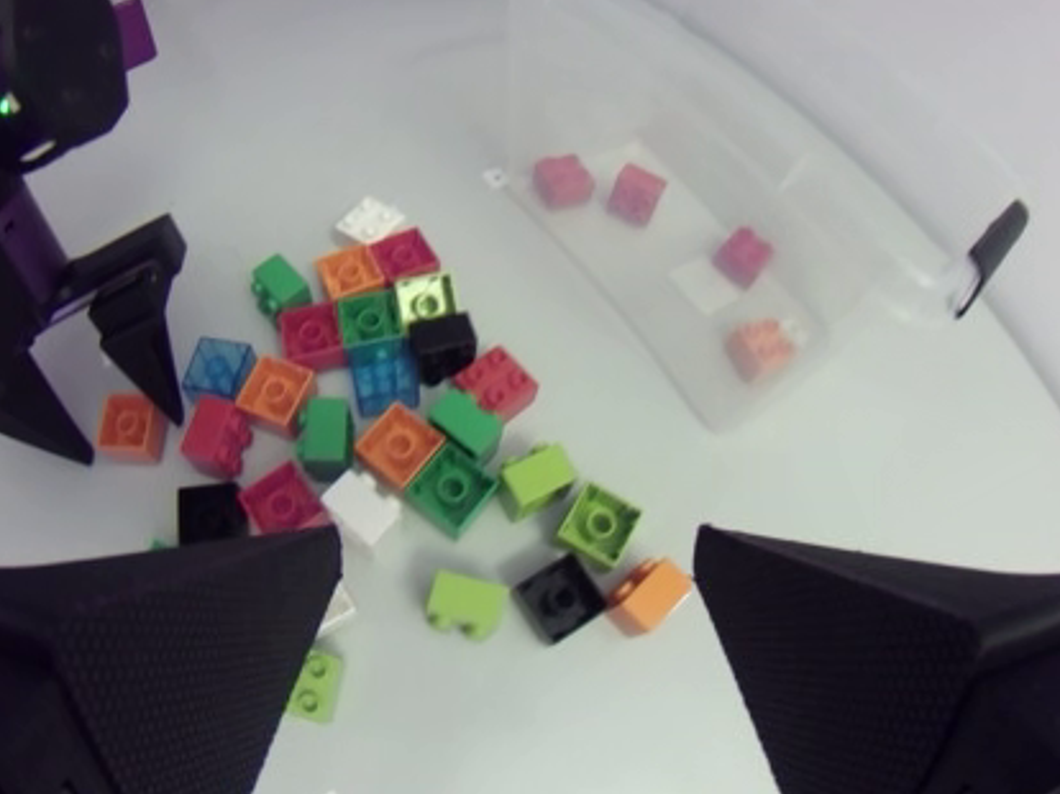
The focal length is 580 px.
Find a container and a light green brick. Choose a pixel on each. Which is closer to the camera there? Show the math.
Container: at (687, 75), depth ≈ 19.1 cm
Light green brick: at (538, 475), depth ≈ 26.2 cm
Depths: 19.1 < 26.2
Answer: container
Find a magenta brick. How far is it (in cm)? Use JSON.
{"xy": [562, 178], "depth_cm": 32.5}
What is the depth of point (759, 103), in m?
0.338
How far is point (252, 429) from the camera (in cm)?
28.2
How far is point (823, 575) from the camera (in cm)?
6.7
